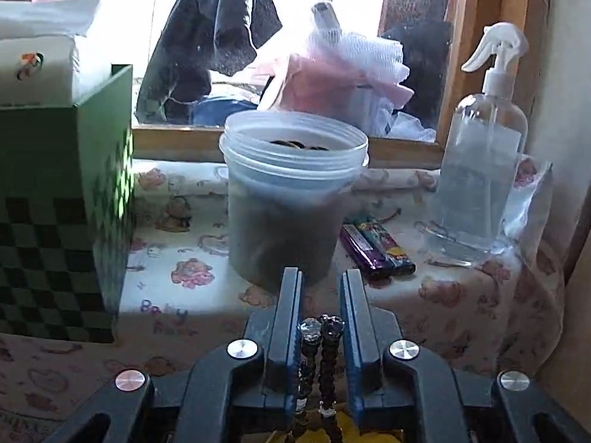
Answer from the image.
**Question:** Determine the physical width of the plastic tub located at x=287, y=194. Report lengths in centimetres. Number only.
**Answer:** 7.8

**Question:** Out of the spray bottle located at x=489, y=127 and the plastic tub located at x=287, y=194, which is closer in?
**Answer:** plastic tub

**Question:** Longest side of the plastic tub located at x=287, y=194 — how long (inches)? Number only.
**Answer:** 5.0

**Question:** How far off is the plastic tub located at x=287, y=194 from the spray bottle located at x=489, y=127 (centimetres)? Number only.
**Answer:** 18.9

